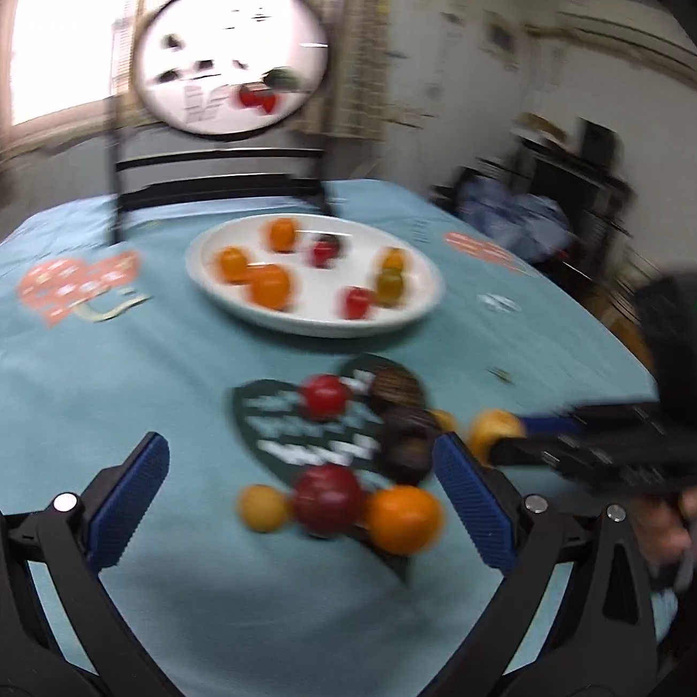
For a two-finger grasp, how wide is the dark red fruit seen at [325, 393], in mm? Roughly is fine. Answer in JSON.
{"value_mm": 30}

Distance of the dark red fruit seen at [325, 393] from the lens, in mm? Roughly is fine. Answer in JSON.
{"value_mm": 202}

